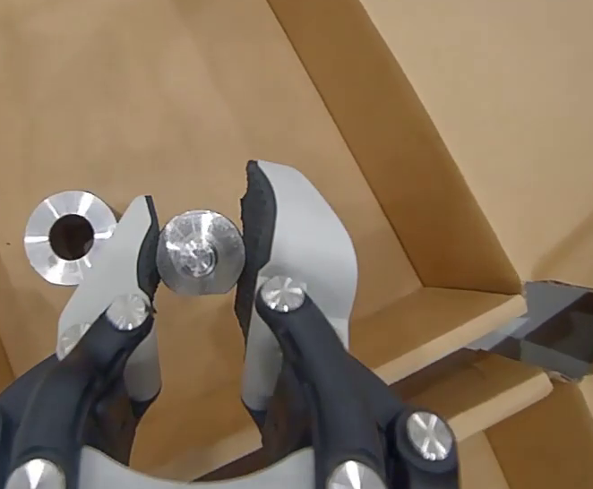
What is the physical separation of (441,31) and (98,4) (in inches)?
7.05

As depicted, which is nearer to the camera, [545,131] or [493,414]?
[493,414]

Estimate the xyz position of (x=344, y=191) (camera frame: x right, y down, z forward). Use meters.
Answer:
(0.023, -0.027, 0.225)

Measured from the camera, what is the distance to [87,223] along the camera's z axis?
16.0 centimetres

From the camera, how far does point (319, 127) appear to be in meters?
0.226

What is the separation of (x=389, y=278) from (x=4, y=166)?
0.207 m

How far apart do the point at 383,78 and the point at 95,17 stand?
0.162m

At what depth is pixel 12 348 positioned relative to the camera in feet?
0.646

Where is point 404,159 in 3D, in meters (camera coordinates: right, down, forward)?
(0.045, -0.036, 0.190)

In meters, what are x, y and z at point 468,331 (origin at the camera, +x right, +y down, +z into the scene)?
(0.058, 0.030, 0.162)

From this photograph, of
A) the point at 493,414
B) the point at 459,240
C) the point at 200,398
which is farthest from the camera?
the point at 200,398

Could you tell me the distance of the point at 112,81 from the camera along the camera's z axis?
0.695ft

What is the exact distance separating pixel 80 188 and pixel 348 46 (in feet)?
0.486

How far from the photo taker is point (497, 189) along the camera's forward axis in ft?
0.555

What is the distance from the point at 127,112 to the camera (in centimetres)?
21.2

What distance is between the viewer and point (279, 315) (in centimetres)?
8.7

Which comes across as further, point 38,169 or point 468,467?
point 468,467

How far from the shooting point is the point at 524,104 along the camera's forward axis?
0.187m

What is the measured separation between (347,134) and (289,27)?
0.065 meters

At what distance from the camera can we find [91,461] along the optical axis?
0.202ft

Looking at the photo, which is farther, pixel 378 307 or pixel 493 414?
pixel 378 307

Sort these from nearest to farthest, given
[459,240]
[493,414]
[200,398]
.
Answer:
1. [493,414]
2. [459,240]
3. [200,398]
